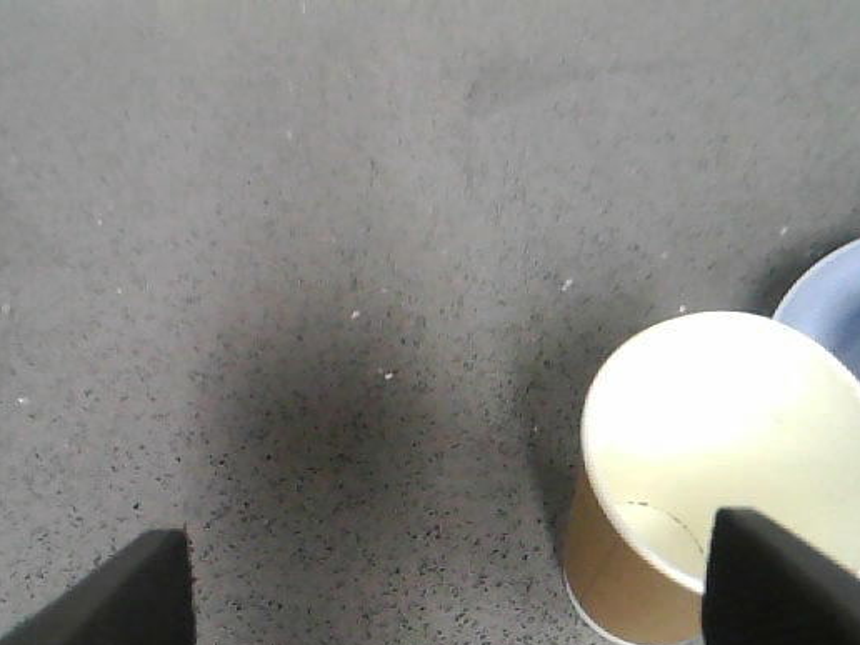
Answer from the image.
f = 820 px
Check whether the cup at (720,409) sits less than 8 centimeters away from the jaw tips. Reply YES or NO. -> NO.
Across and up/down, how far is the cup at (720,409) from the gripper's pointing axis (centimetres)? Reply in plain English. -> The alignment correction needed for the cup at (720,409) in gripper coordinates is 9.4 centimeters to the right and 4.2 centimeters down.
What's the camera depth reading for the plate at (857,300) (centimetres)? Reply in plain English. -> In this image, the depth of the plate at (857,300) is roughly 39.2 centimeters.
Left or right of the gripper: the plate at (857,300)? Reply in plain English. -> Compared with the jaws, the plate at (857,300) is off to the right.
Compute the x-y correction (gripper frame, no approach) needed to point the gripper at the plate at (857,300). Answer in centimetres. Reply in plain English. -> To line the gripper up with the plate at (857,300) in its own frame, it should move 19.9 centimeters to the right and 4.4 centimeters down.
